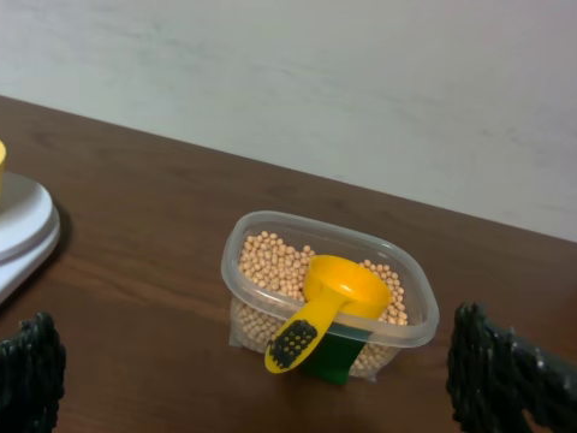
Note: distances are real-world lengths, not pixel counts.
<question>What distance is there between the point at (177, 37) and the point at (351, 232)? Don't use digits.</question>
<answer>Fifteen inches.</answer>
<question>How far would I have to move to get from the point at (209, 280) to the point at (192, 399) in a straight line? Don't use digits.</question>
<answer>Five inches.</answer>
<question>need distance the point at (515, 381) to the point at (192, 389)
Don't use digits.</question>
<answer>Nine inches.</answer>
